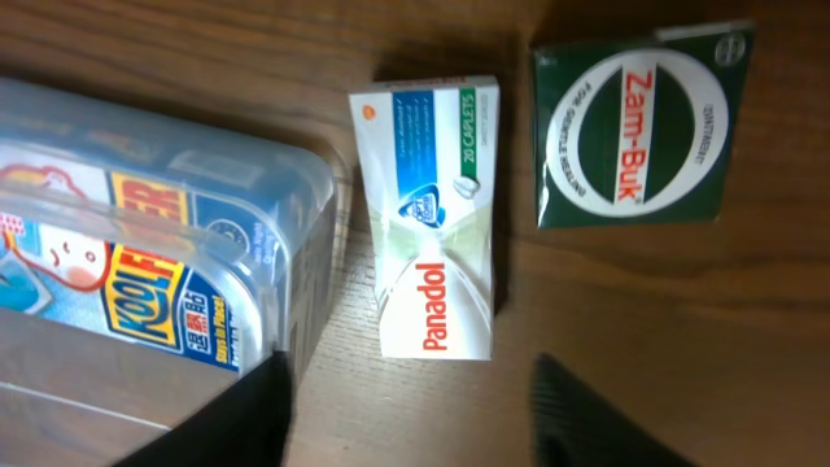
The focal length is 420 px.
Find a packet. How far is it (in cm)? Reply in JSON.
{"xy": [424, 121], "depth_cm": 14.6}
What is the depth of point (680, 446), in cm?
23.1
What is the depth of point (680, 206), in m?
0.148
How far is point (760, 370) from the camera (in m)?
0.200
